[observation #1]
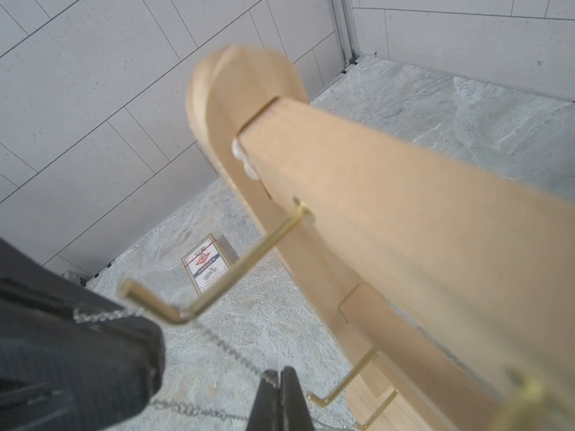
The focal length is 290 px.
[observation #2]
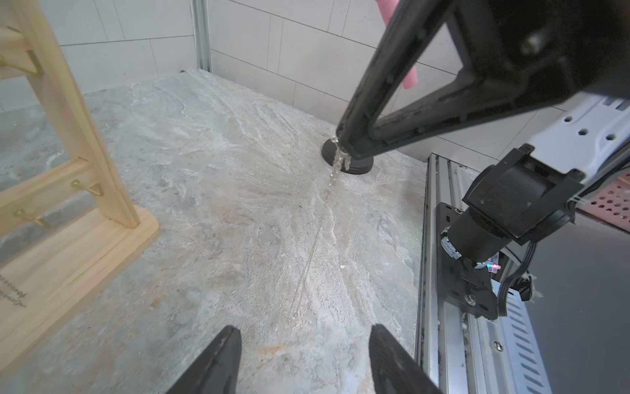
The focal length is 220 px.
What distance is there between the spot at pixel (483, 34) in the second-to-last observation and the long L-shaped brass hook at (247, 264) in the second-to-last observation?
Approx. 509 mm.
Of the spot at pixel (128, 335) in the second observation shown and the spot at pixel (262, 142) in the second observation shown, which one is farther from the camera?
The spot at pixel (262, 142) in the second observation shown.
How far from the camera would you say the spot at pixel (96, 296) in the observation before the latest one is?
Approx. 70 mm.
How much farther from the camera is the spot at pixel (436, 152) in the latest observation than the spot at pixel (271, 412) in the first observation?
497 mm.
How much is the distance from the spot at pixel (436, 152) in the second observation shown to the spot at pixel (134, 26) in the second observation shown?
Approx. 778 mm.
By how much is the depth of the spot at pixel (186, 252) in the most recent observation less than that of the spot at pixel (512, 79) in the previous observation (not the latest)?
163 mm.
